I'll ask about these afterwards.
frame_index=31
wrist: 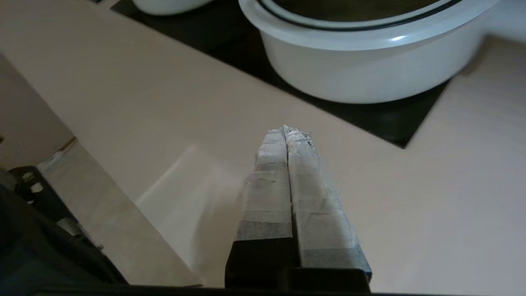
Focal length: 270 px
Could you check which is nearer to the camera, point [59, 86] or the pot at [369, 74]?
the pot at [369, 74]
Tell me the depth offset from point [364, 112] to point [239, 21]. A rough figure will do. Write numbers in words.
seven inches
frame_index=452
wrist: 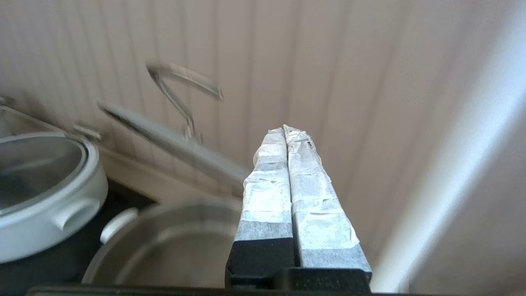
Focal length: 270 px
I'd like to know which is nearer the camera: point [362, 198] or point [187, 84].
point [362, 198]
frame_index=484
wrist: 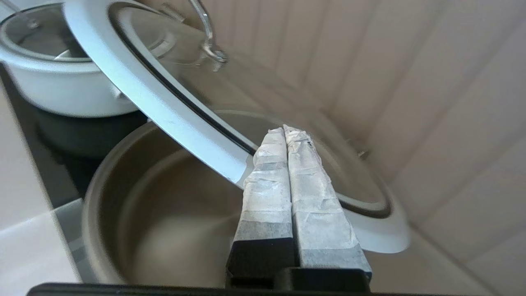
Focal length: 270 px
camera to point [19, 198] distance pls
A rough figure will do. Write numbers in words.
fifteen inches
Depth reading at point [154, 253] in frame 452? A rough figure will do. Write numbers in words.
twenty inches
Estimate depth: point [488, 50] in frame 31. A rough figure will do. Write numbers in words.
fourteen inches
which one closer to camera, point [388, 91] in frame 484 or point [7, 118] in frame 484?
point [388, 91] in frame 484
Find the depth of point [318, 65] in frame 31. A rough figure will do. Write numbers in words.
thirteen inches
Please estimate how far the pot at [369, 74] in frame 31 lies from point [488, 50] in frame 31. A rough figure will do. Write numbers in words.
seven inches
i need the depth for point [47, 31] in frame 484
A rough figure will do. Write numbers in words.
twenty-two inches
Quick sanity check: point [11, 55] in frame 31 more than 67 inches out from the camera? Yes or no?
no
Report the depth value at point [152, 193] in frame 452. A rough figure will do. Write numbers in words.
twenty-eight inches
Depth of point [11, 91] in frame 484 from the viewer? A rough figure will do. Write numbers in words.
twenty-one inches
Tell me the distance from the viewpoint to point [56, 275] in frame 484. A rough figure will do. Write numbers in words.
thirteen inches
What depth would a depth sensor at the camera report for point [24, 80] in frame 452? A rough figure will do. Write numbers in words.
thirty-four inches
